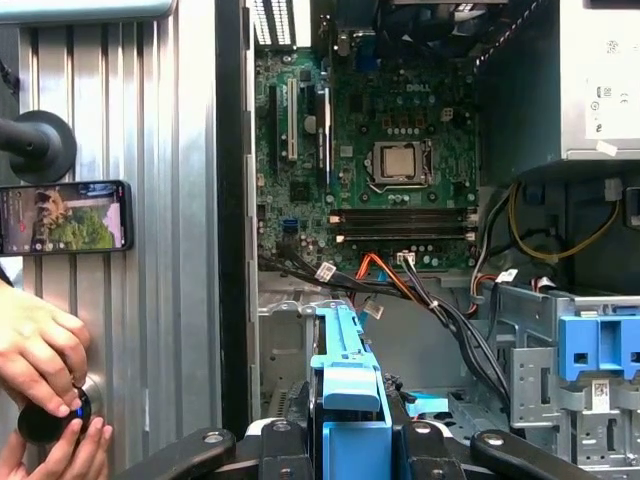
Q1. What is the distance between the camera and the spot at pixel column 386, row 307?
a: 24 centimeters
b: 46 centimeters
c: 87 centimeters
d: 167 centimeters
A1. b

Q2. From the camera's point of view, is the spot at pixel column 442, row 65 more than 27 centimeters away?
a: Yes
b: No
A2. a

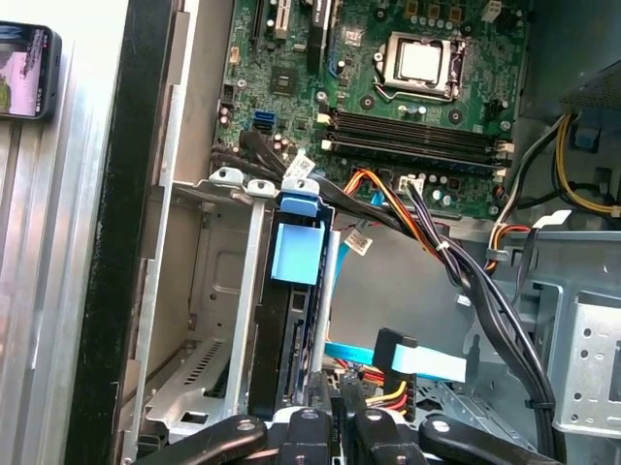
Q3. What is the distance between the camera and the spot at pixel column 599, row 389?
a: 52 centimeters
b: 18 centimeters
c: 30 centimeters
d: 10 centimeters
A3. b

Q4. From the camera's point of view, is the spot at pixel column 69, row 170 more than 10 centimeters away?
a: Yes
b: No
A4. a

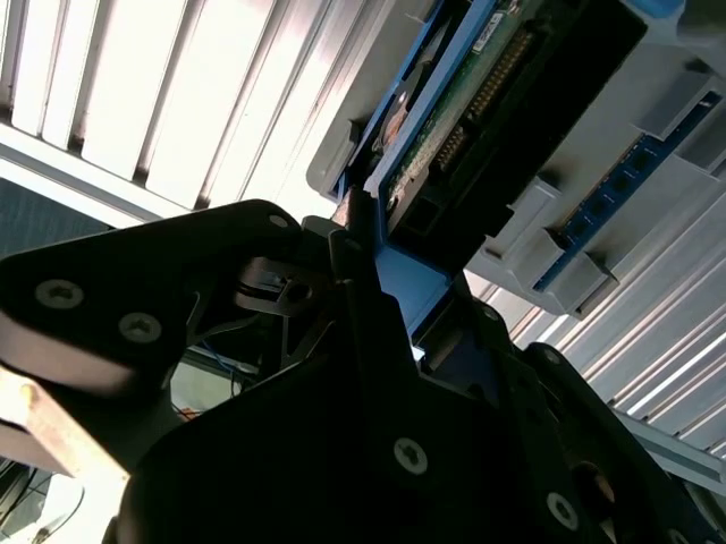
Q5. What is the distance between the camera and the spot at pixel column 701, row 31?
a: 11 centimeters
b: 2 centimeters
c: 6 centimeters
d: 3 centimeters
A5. a

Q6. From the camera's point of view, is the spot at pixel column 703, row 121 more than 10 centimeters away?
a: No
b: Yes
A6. b

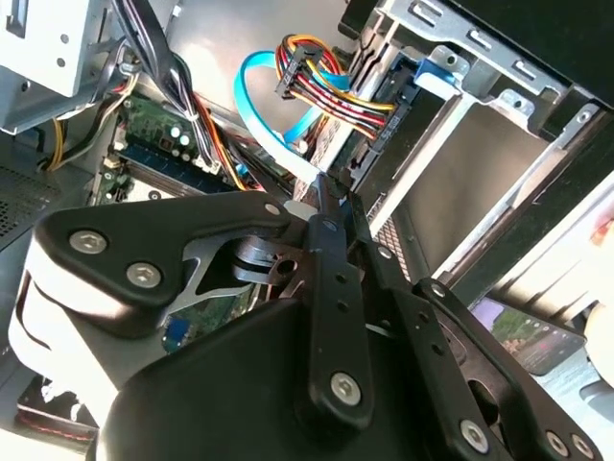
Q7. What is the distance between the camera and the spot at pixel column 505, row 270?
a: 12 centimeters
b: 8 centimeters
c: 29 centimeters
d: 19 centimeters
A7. d

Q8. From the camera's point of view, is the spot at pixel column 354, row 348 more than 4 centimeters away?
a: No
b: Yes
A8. b

